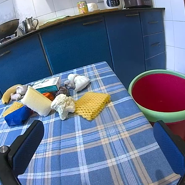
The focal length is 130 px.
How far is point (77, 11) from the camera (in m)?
1.214
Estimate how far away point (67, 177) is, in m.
0.165
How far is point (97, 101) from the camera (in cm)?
31.1
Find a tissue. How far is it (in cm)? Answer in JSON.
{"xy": [63, 105], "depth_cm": 29.0}
